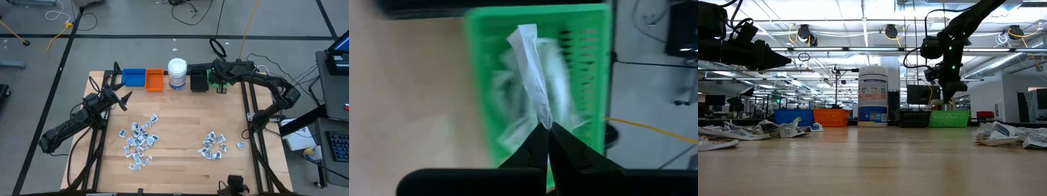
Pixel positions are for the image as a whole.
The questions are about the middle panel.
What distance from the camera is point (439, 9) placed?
112 mm

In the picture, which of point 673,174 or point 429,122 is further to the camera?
point 429,122

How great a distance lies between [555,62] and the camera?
0.547ft

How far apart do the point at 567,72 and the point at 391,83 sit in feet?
0.50

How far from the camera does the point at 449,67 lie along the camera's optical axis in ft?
0.51

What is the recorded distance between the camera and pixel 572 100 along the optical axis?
0.19 meters

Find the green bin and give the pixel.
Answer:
[481, 79]

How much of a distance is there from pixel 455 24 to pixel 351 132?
108 mm

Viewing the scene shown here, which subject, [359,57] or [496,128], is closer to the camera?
[359,57]

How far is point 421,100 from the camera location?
0.497 ft

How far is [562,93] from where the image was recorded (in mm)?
169

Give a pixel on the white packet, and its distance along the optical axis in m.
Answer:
[543,121], 0.104 m

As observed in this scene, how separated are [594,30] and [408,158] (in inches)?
7.49

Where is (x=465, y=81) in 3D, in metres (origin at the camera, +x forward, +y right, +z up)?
(0.163, -0.050, 0.015)

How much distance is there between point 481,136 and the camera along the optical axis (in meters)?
0.18

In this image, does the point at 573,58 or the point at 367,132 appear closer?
the point at 367,132

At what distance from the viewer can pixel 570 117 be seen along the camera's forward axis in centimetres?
18.7

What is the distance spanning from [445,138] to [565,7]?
0.477ft

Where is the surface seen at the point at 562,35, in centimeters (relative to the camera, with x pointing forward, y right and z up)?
(18.5, 3.9, 6.2)
